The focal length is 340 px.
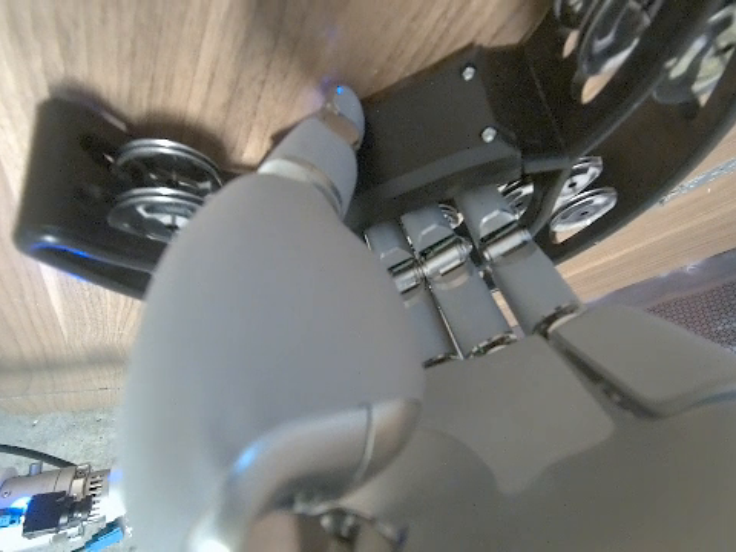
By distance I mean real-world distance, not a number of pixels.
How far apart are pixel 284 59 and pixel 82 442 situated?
2.803 feet

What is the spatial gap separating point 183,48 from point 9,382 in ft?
1.713

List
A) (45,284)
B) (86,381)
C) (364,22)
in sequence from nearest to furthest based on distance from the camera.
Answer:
1. (364,22)
2. (45,284)
3. (86,381)

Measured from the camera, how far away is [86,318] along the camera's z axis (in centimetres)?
29.5

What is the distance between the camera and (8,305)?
0.255 meters

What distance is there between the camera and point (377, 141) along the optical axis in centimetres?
11.7

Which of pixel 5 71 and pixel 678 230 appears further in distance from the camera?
pixel 678 230

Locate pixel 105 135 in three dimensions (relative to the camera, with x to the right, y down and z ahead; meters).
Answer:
(-0.087, -0.043, 0.121)

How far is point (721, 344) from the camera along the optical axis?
356 mm

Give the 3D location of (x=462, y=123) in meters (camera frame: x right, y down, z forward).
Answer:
(0.030, -0.044, 0.107)

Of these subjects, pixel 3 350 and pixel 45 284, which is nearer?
pixel 45 284

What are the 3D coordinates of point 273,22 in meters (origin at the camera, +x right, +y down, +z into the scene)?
(-0.028, -0.071, 0.108)

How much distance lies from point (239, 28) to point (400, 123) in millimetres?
55

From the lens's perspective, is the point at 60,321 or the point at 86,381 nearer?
the point at 60,321

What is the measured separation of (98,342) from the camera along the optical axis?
35.3cm

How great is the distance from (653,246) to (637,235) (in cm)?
5.9

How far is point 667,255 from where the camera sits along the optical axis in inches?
14.55

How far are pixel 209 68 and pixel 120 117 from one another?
38 mm

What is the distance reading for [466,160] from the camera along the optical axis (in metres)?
0.104

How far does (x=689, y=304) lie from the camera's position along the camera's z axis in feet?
1.299

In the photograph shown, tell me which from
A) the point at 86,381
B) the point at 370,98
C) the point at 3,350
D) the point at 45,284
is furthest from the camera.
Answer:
the point at 86,381

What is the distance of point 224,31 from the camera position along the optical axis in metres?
0.108

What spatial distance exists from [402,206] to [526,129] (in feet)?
0.146
